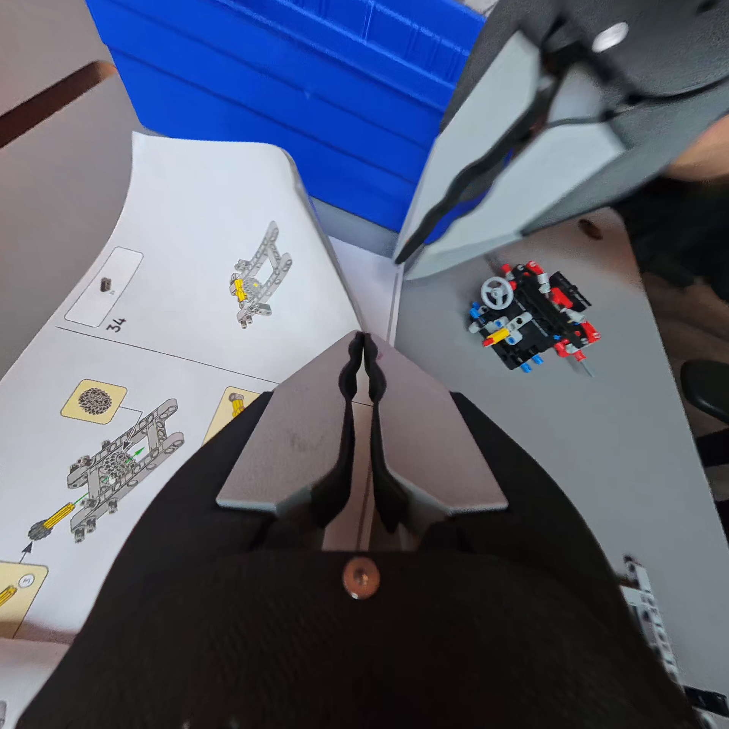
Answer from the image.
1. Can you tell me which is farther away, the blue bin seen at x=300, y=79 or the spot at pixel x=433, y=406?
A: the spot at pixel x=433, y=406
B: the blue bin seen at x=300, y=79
B: the blue bin seen at x=300, y=79
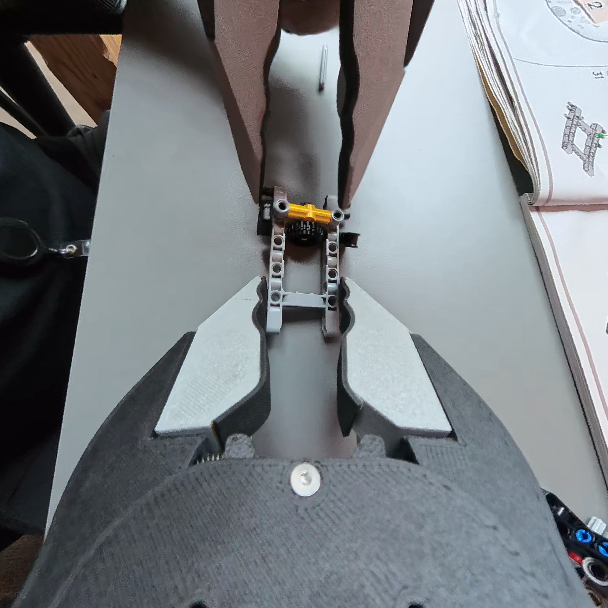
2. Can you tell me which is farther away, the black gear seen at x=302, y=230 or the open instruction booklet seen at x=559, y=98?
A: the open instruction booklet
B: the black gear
A: the open instruction booklet
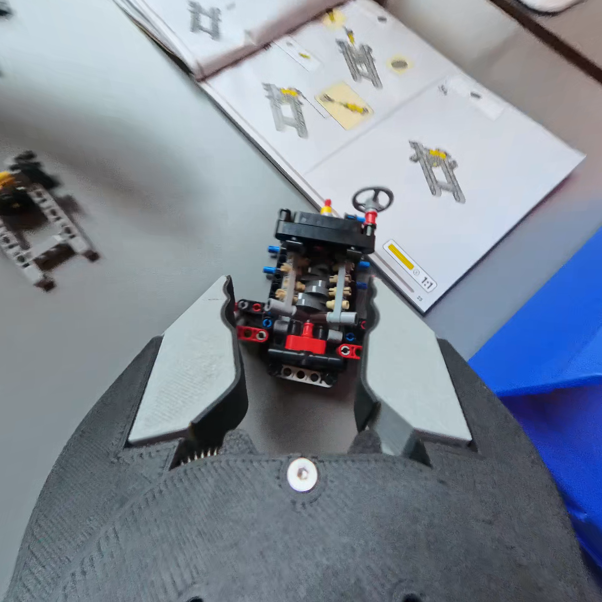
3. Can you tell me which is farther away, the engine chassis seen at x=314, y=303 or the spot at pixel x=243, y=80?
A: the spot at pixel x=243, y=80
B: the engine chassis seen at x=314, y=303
A: the spot at pixel x=243, y=80
